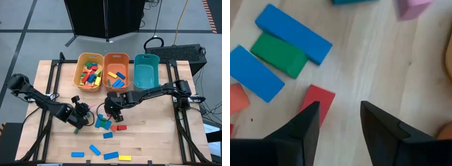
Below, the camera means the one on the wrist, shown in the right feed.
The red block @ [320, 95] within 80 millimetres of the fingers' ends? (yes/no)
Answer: yes
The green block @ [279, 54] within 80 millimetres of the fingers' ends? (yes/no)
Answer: no
